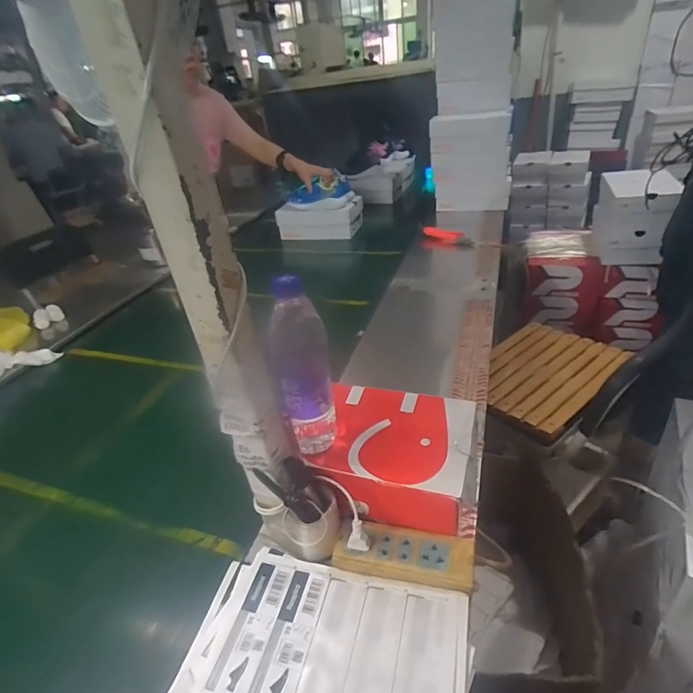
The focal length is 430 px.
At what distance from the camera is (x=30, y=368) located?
101.8 centimetres

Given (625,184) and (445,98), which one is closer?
(625,184)

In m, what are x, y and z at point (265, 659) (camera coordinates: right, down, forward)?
(-0.080, 0.309, 0.421)

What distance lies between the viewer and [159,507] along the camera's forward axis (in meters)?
1.270

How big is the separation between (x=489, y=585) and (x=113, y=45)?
1.001 m

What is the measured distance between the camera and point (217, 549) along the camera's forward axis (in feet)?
1.881

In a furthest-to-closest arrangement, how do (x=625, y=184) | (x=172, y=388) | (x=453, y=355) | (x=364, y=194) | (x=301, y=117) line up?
(x=301, y=117) → (x=364, y=194) → (x=625, y=184) → (x=172, y=388) → (x=453, y=355)

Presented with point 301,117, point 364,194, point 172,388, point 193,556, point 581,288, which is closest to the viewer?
point 193,556

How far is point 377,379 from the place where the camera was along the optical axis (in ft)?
4.389

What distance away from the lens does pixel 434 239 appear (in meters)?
1.392

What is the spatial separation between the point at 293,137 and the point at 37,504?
6.340 ft

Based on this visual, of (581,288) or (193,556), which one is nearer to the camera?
(193,556)

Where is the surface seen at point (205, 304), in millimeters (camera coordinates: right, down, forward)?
(-119, -35, 361)

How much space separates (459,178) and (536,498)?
3.690 ft

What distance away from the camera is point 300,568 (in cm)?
49.4

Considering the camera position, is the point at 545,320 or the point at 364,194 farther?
the point at 364,194

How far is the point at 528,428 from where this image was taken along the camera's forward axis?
2.867 ft

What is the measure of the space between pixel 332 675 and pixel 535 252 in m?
1.465

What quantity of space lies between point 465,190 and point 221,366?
1399 mm

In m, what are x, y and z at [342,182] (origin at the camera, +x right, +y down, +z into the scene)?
(-0.015, -0.587, 1.526)

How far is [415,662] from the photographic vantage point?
1.321ft

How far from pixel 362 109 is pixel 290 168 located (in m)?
0.796

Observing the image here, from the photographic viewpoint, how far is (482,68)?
4.852ft
